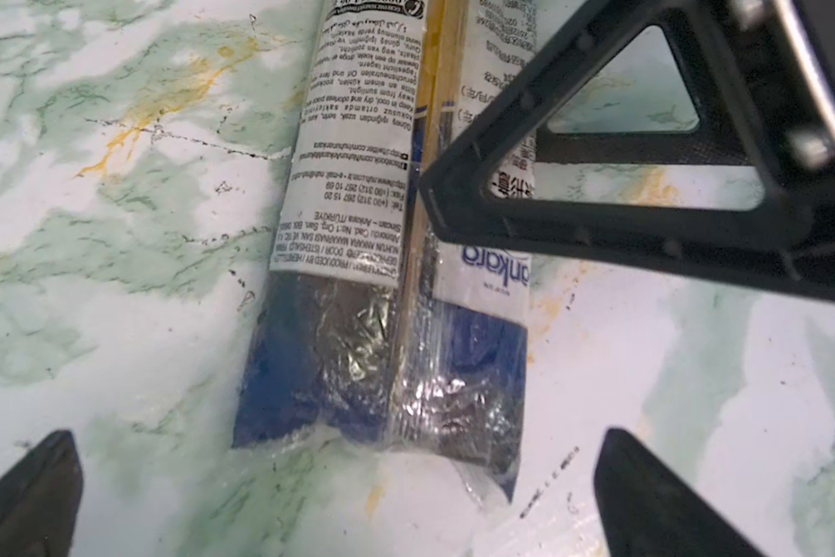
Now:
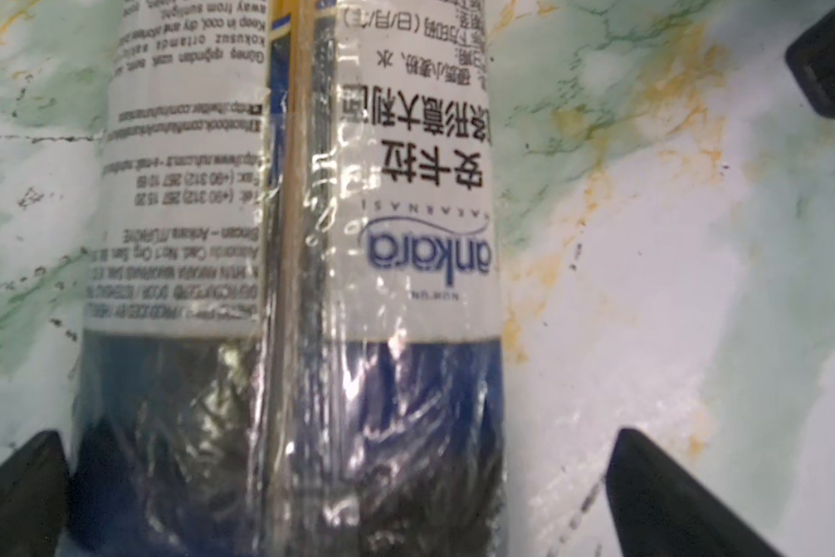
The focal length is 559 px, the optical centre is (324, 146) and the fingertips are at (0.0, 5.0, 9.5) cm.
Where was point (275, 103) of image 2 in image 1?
[415, 155]
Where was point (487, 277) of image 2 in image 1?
[525, 289]
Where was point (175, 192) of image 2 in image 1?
[352, 194]
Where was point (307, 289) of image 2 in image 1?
[425, 267]
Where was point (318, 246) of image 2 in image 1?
[434, 243]
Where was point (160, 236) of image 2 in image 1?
[340, 218]
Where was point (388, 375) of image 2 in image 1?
[468, 329]
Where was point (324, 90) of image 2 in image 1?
[444, 153]
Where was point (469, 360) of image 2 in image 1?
[513, 334]
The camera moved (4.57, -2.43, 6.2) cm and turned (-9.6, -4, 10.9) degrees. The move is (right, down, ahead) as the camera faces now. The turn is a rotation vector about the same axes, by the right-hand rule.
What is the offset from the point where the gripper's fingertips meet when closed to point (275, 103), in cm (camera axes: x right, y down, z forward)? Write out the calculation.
Same point in image 1: (415, 155)
Lens distortion: small
Without the rotation = (415, 155) rotated by (9.6, 4, -10.9) degrees = (448, 39)
Disparity in x = 448 - 275 = 173 px
Pixels from centre = 448 - 324 = 124 px
Depth = (focal length · move right - pixels from centre · move ahead) / disparity = (559 · 4.57 - 124 · 6.2) / 173 = (2554.63 - 768.8) / 173 = 1785.83 / 173 = 10.3 cm
Right of the camera = (x - centre x) · depth / focal length = (275 - 324) · 10.3 / 559 = -0.9 cm
Down from the camera = (y - centre y) · depth / focal length = (103 - 146) · 10.3 / 559 = -0.8 cm
Offset = (right, down, depth) - fingertips = (-0.9, -0.8, 10.3) - (0.0, 5.0, 9.5) = (-0.9, -5.8, 0.8) cm
Would closing now pinch that exact spot? no
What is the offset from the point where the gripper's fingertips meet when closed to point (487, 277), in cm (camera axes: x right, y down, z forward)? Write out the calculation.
Same point in image 1: (525, 289)
Lens distortion: small
Without the rotation = (525, 289) rotated by (9.6, 4, -10.9) degrees = (580, 152)
Disparity in y = 152 - 277 = -125 px
Pixels from centre = 152 - 146 = 6 px
Depth = (focal length · move down - pixels from centre · move ahead) / disparity = (559 · (-2.43) - 6 · 6.2) / (-125) = (-1358.37 - 37.2) / (-125) = -1395.57 / (-125) = 11.2 cm
Right of the camera = (x - centre x) · depth / focal length = (487 - 324) · 11.2 / 559 = 3.3 cm
Down from the camera = (y - centre y) · depth / focal length = (277 - 146) · 11.2 / 559 = 2.6 cm
Offset = (right, down, depth) - fingertips = (3.3, 2.6, 11.2) - (0.0, 5.0, 9.5) = (3.3, -2.4, 1.7) cm
Would closing now pinch that exact spot? no
